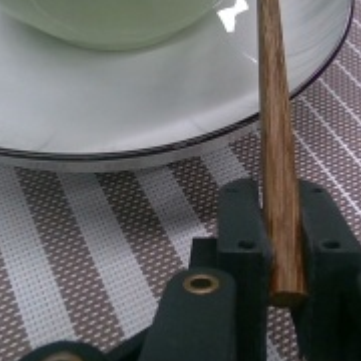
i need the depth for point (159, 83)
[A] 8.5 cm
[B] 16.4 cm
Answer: [B]
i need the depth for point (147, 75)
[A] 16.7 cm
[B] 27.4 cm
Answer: [A]
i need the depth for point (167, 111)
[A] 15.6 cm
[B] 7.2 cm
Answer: [A]
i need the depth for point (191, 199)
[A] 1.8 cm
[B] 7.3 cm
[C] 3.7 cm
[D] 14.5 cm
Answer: [D]
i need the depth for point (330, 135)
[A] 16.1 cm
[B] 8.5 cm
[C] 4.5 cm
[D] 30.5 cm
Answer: [A]
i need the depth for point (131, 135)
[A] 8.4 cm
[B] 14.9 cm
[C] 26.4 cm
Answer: [B]
